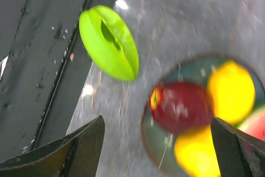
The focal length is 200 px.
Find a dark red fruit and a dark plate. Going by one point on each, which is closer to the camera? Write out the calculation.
Dark red fruit: pixel (181, 106), depth ≈ 23.5 cm
Dark plate: pixel (150, 140), depth ≈ 30.3 cm
Depths: 23.5 < 30.3
Closer to the camera: dark red fruit
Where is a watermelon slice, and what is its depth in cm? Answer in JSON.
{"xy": [263, 119], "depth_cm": 29.9}
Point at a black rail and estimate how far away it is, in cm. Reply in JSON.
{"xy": [43, 50], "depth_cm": 25.9}
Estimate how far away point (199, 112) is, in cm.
24.5
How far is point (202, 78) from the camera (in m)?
0.303
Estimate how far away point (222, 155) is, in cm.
12.6
